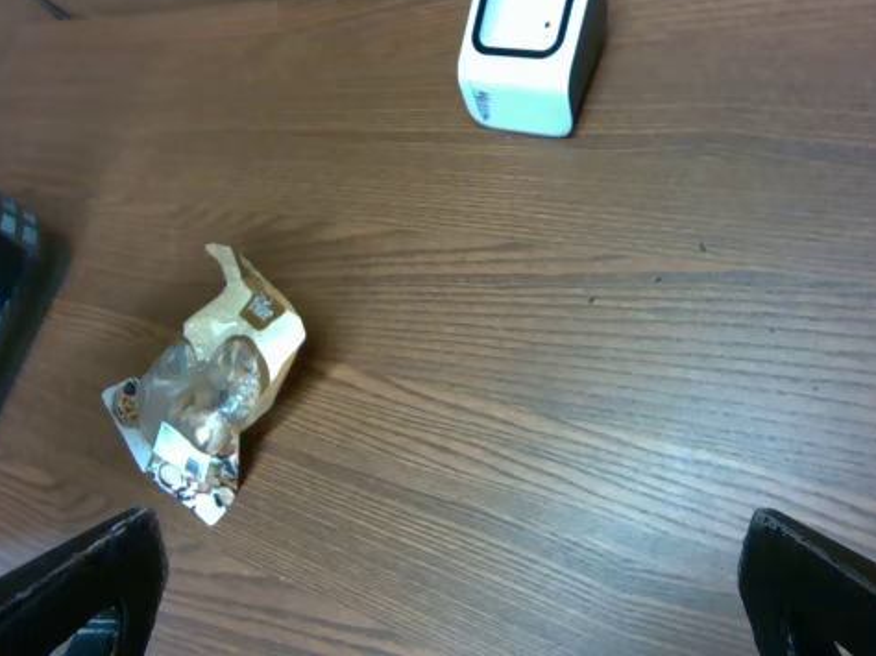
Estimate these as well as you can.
A guess about which side of the white barcode scanner the packet at (185, 407) is on turned out correct. Which side was guessed, left or right?
=> left
Taking rightward in the camera view as positive, is the sideways position of the white barcode scanner minus that of the gripper positive or negative?
=> positive
Scanning the photo from top to bottom, which of the packet at (185, 407) or the white barcode scanner would you reach first?
=> the white barcode scanner
